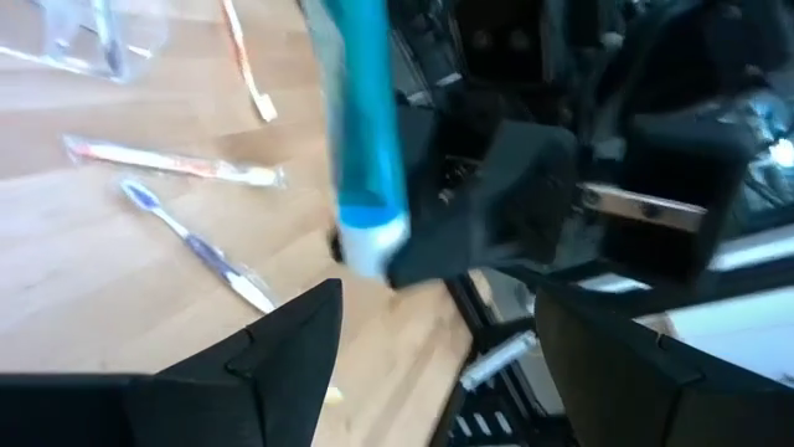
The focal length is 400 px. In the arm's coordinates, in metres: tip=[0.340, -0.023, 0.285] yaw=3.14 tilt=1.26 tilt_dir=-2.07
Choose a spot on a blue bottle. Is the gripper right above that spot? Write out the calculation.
Blue bottle: at (349, 22)
Where the gripper would land: (18, 425)
Error right in the picture ~ -0.052 m (measured parallel to the ground, though from here the point appears right of the landing spot)
Error up in the picture ~ 0.056 m
Picture right, in the arm's axes = (cos(yaw), sin(yaw)) = (cos(3.14), sin(3.14)) = (-1.000, 0.002)
Picture up, in the arm's axes = (-sin(yaw), cos(yaw)) = (-0.002, -1.000)
Move = error right * picture right + error up * picture up = -0.052 * (-1.000, 0.002) + 0.056 * (-0.002, -1.000) = (0.052, -0.056) m
Target = tip + move = (0.340, -0.023) + (0.052, -0.056) = (0.392, -0.079) m
Distance to move = sqrt(0.052**2 + (-0.056)**2) = 0.076 m
Lined up (within 0.02 m)? 0.076 >= 0.02, so no
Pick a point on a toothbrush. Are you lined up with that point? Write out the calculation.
Toothbrush: at (142, 196)
Where the gripper would land: (18, 425)
Error right in the picture ~ 0.001 m
Error up in the picture ~ 0.184 m
Picture right, in the arm's axes = (cos(yaw), sin(yaw)) = (cos(3.14), sin(3.14)) = (-1.000, 0.002)
Picture up, in the arm's axes = (-sin(yaw), cos(yaw)) = (-0.002, -1.000)
Move = error right * picture right + error up * picture up = 0.001 * (-1.000, 0.002) + 0.184 * (-0.002, -1.000) = (-0.001, -0.184) m
Target = tip + move = (0.340, -0.023) + (-0.001, -0.184) = (0.339, -0.207) m
Distance to move = sqrt((-0.001)**2 + (-0.184)**2) = 0.184 m
Lined up (within 0.02 m)? 0.184 >= 0.02, so no
